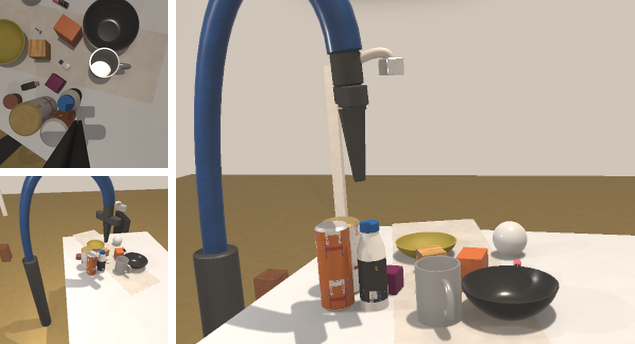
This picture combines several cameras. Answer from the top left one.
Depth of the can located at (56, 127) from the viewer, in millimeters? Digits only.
222
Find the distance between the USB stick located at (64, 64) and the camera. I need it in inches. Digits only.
13.6
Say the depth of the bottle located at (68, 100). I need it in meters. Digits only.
0.218
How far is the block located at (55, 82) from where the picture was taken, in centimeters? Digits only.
31.7
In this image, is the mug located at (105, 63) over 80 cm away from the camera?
no
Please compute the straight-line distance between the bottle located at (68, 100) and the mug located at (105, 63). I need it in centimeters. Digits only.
17.9
